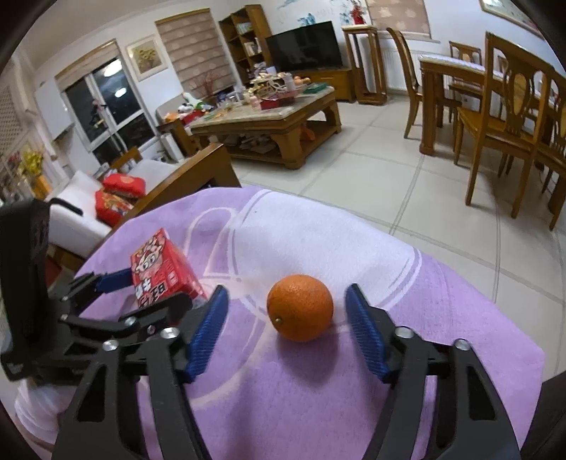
**Question:** Does the orange @ 300,307 surpass 59 mm in width? True or false?
**Answer:** false

